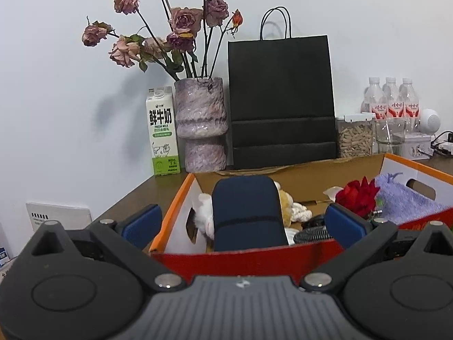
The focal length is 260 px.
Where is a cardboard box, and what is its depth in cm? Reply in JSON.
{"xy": [178, 246], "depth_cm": 20.6}
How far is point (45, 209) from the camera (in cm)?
82.6
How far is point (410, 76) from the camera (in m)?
0.674
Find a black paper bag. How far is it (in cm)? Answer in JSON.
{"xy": [283, 122], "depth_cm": 61.3}
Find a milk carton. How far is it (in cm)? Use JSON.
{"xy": [161, 121], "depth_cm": 64.6}
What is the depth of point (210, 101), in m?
0.614
